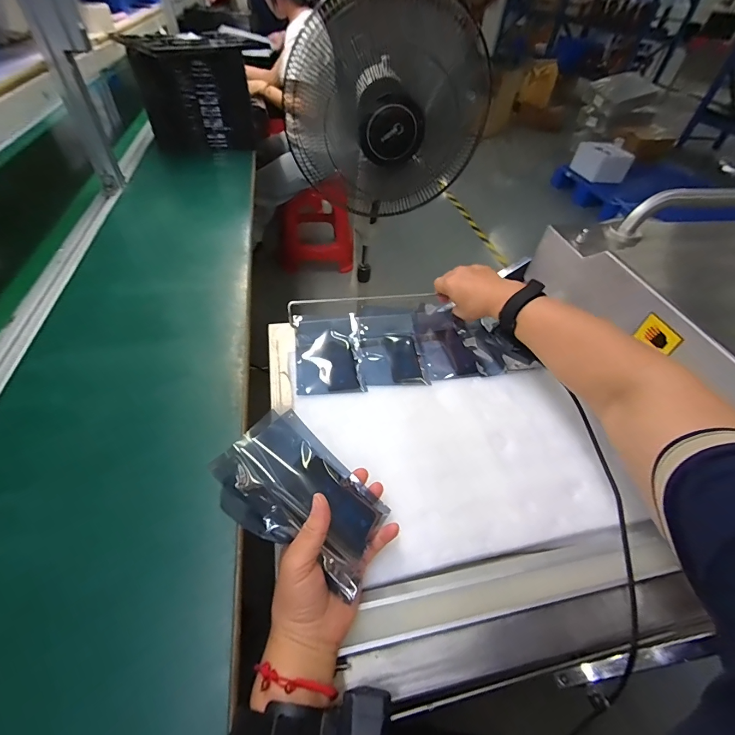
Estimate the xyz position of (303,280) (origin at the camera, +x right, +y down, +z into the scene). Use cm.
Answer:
(-34.1, -46.0, 193.3)

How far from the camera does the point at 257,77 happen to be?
1.340m

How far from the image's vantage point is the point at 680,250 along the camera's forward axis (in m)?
0.784

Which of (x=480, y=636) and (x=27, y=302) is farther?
(x=27, y=302)

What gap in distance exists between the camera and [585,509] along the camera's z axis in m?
0.412

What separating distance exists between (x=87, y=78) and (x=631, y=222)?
2.080 m

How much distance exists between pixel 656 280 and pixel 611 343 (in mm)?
735

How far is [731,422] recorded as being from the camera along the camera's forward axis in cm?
28.2

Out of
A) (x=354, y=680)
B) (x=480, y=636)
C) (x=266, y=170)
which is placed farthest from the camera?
(x=266, y=170)

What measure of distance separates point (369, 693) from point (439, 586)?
0.385ft

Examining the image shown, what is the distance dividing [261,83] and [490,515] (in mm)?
1632

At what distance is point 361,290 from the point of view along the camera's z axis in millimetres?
1273

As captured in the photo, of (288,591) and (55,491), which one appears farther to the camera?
(55,491)

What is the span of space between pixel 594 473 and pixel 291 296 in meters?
1.712

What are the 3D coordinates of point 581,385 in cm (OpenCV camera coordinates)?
(22.5, 1.9, 38.2)

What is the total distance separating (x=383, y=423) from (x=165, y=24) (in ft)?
6.077

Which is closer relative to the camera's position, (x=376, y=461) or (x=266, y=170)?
(x=376, y=461)

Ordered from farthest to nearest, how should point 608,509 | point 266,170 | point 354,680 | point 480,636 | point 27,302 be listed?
point 266,170 > point 27,302 > point 608,509 > point 480,636 > point 354,680

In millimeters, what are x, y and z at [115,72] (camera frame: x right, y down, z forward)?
(-1085, -1271, 1567)

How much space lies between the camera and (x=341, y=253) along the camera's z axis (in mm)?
1924

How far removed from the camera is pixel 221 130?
1.063 meters

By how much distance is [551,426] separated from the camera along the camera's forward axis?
0.488 meters

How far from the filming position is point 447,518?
1.304ft
